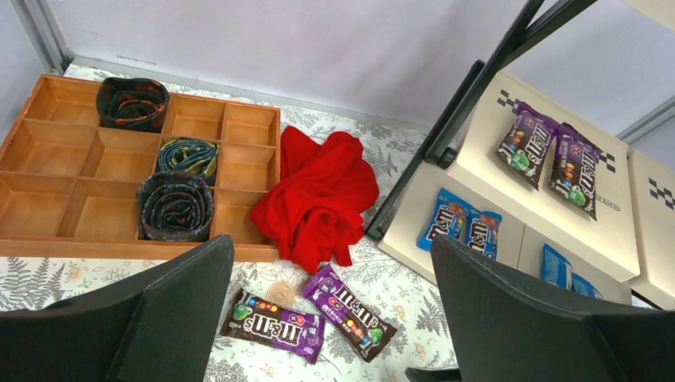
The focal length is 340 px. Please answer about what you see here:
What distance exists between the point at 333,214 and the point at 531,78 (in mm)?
522

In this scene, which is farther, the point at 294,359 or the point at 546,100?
the point at 546,100

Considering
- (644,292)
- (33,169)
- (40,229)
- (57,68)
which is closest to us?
(644,292)

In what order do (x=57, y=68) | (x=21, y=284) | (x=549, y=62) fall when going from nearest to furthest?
(x=21, y=284)
(x=57, y=68)
(x=549, y=62)

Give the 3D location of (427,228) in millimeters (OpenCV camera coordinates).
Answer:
(144, 54, 556)

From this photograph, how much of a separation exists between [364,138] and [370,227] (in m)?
0.211

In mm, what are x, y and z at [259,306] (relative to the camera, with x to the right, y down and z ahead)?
(-101, 144, 438)

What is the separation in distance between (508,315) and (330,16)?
22.40 inches

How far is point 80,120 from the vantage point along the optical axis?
51.7 cm

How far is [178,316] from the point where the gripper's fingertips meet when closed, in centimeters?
7.1

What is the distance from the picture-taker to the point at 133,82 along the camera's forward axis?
1.656 feet

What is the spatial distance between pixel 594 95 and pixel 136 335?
899 millimetres

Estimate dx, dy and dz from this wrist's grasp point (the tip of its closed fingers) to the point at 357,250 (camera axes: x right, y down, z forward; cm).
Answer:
(3.0, 6.9, 39.1)

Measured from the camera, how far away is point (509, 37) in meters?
0.356

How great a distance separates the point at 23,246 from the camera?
15.16 inches

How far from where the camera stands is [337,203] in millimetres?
450

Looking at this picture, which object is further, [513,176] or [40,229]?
[40,229]

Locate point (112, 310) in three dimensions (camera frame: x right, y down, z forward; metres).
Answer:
(-0.045, 0.023, 0.068)

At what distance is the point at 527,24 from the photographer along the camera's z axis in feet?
1.157

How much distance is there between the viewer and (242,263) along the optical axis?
0.478 metres

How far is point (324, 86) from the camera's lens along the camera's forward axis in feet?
2.186

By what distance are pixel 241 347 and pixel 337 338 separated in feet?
0.412

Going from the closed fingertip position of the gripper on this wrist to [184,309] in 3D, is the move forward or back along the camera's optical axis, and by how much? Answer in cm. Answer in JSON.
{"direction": "back", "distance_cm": 5.0}

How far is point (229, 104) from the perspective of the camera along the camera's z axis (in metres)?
0.567

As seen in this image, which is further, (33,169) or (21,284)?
(33,169)

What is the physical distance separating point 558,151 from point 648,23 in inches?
15.45

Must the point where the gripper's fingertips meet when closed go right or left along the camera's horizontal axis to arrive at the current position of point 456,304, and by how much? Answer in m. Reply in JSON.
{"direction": "right", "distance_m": 0.043}
